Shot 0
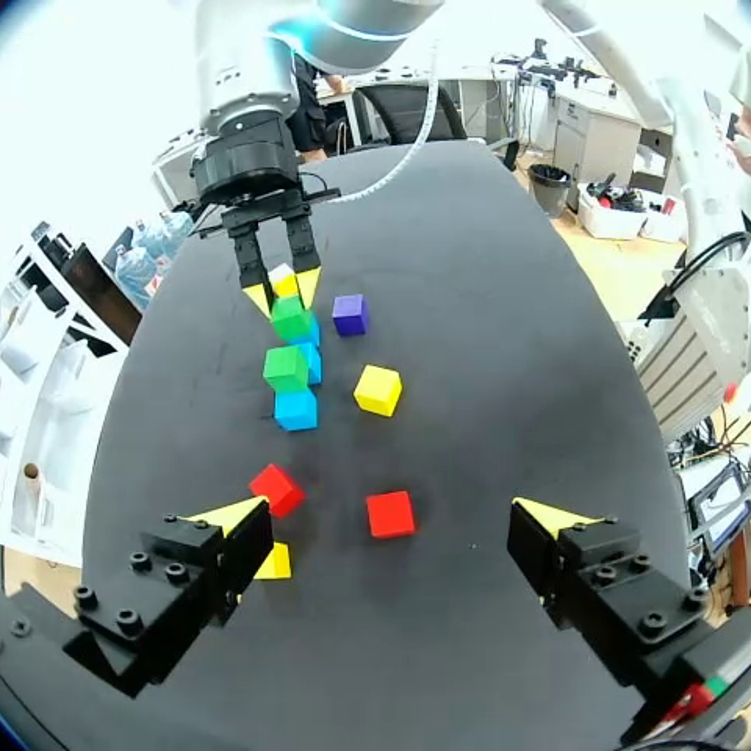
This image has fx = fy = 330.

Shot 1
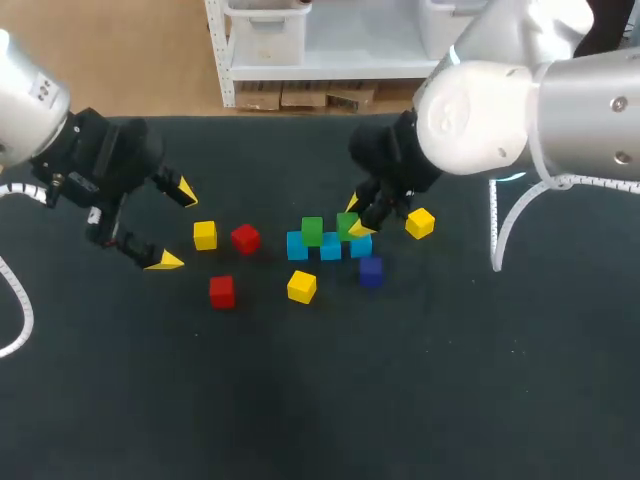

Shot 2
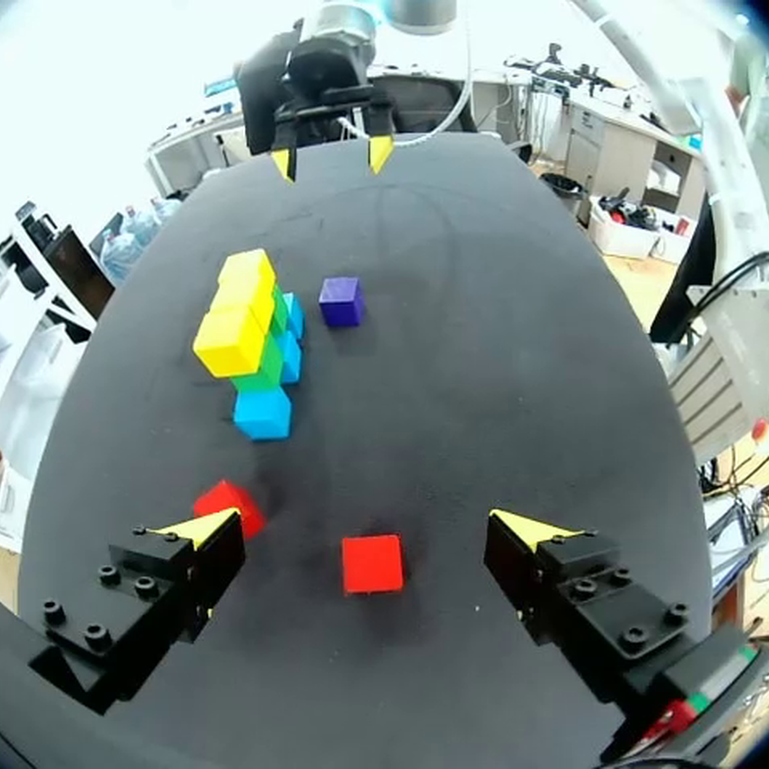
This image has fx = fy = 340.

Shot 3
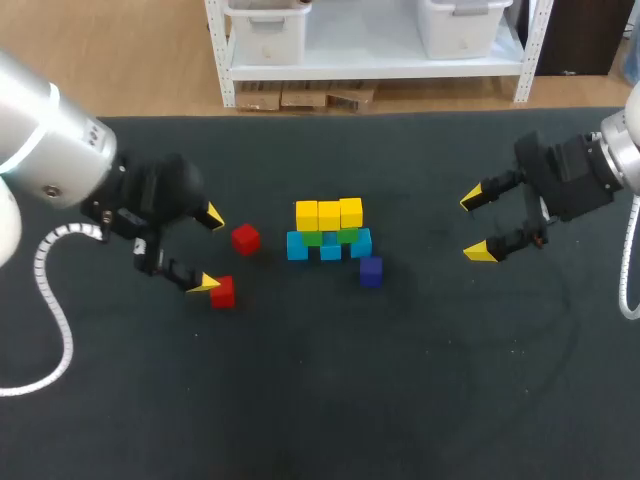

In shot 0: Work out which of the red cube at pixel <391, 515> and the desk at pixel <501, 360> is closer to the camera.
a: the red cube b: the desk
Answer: a
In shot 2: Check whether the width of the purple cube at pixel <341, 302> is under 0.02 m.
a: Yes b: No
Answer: b
